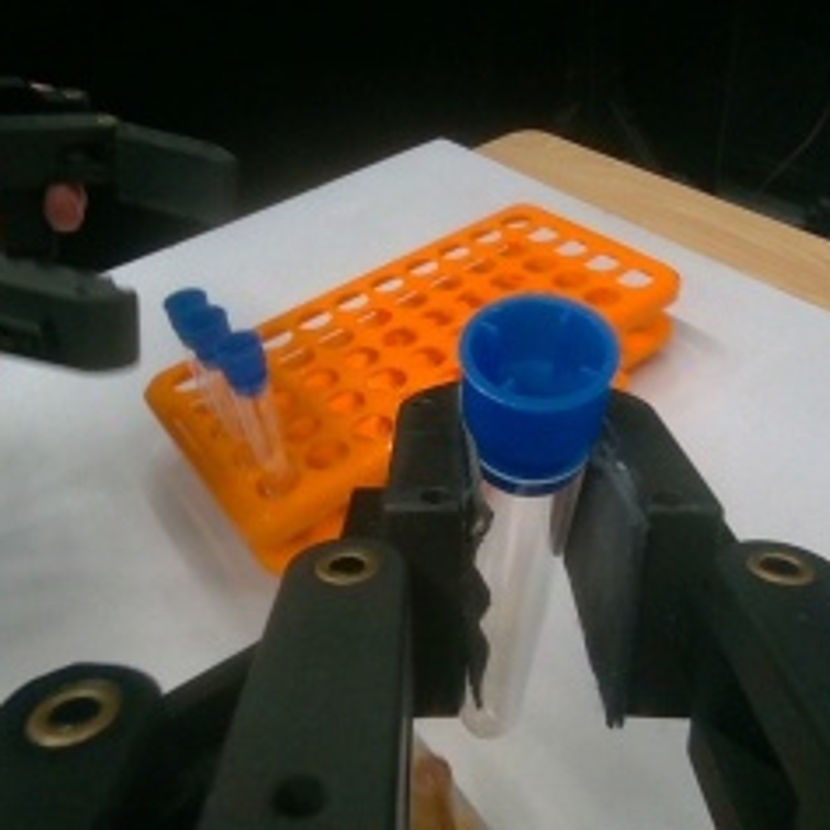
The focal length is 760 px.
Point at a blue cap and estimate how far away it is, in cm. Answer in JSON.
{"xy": [541, 348], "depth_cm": 7.6}
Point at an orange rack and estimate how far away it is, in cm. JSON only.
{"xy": [358, 348], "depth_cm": 36.1}
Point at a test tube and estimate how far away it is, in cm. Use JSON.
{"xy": [239, 348], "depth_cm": 25.6}
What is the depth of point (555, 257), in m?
0.40
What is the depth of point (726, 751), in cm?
7.1
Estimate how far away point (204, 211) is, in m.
0.26
